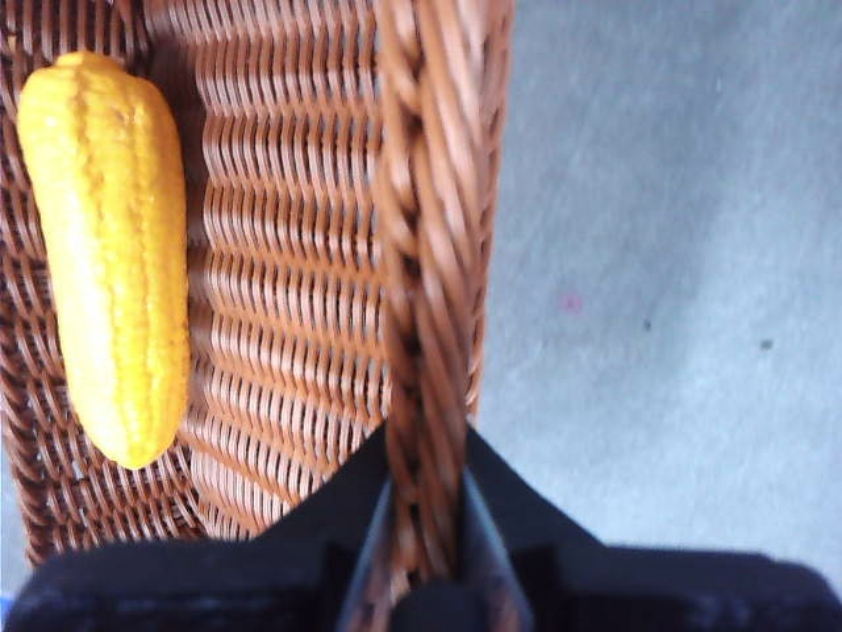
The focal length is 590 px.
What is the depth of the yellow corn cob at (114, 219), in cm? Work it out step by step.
Physical size ≈ 13.4 cm
Endpoints: (82, 53), (160, 453)
Size in pixels = √((160 - 82)² + (453 - 53)²) = 408 px
Depth = focal length × physical size / size in pixels = 590 × 13.4 / 408 = 19.4 cm
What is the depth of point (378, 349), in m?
0.171
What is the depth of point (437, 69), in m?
0.087
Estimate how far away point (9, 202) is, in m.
0.210
